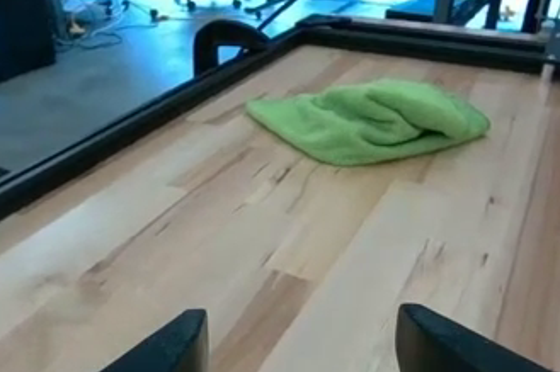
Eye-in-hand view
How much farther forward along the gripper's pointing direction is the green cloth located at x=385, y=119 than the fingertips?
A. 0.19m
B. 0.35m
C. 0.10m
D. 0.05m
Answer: B
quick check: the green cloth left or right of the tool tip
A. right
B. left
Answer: A
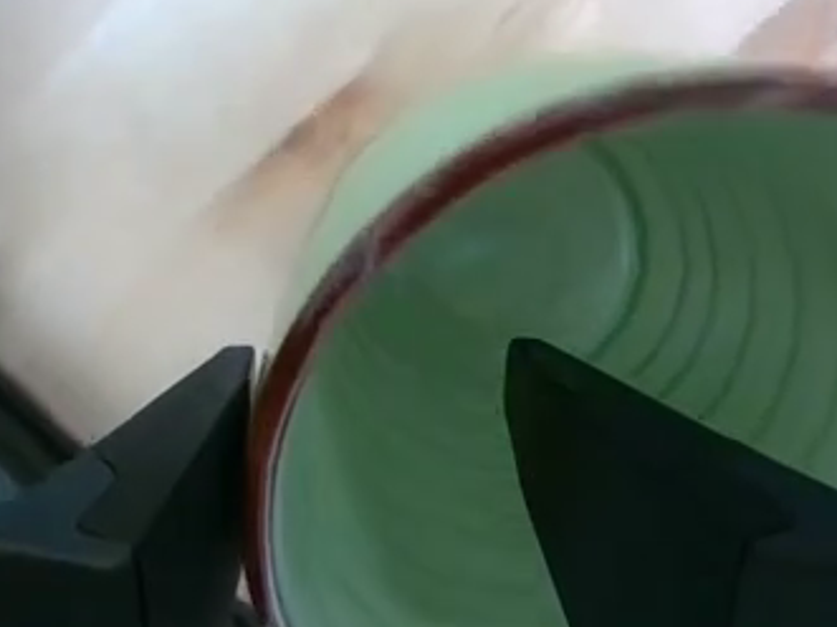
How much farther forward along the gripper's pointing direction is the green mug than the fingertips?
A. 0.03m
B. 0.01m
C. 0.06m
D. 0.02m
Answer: C
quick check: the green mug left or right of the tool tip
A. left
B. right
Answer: B
